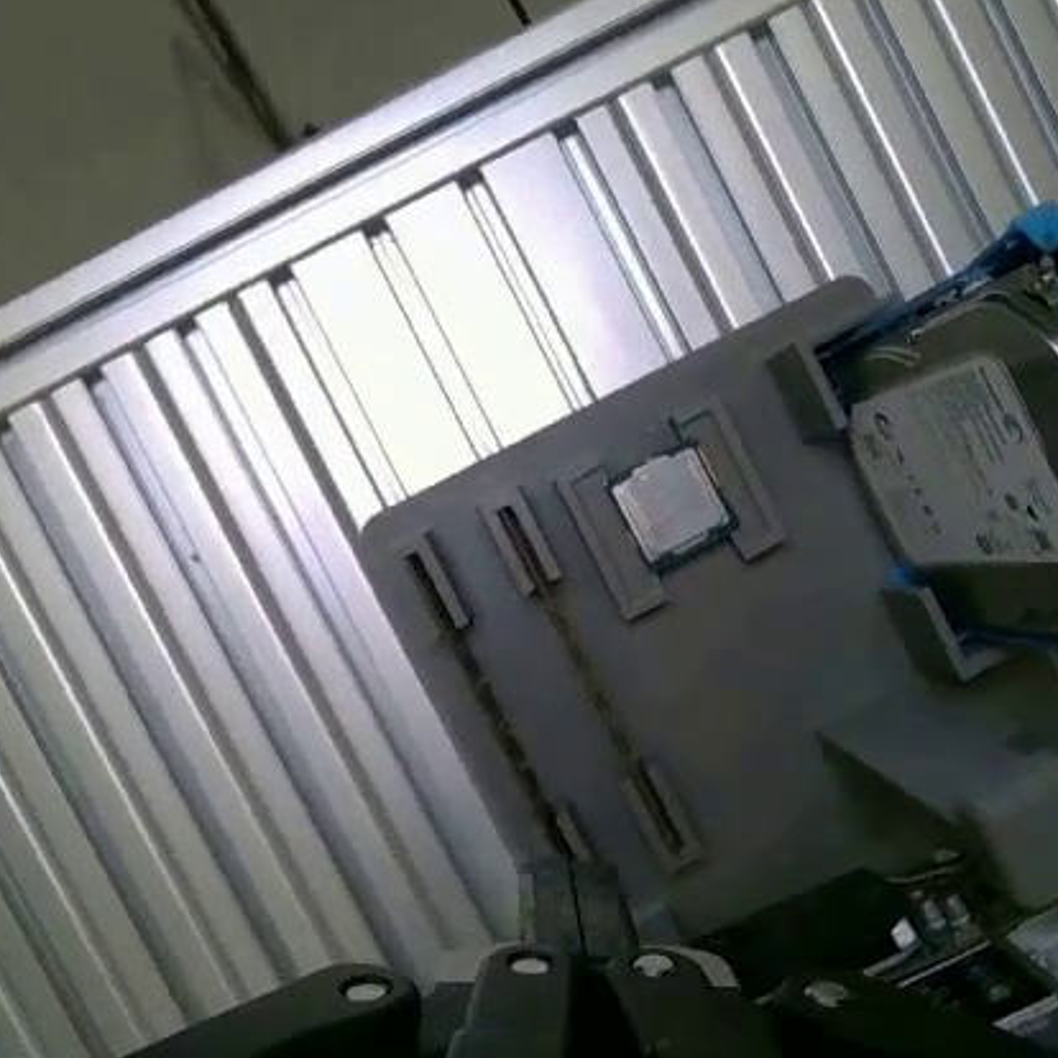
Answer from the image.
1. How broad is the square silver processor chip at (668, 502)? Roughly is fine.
Roughly 0.03 metres
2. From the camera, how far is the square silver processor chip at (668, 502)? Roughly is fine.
Roughly 0.35 metres
